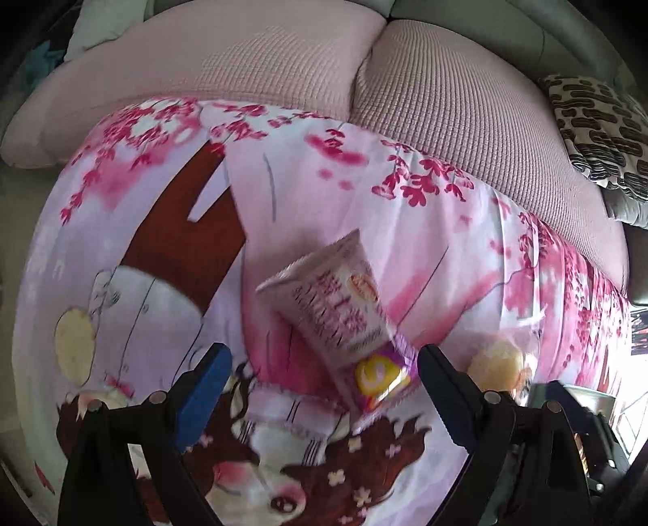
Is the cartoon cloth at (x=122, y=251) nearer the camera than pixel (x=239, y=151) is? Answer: yes
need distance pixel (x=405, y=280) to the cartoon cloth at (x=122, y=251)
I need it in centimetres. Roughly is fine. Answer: 19cm
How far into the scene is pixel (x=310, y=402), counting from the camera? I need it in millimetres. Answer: 134mm
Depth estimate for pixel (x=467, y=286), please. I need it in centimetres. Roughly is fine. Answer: 16cm
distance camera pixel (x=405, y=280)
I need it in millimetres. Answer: 155mm
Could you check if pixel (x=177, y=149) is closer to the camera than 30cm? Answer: yes
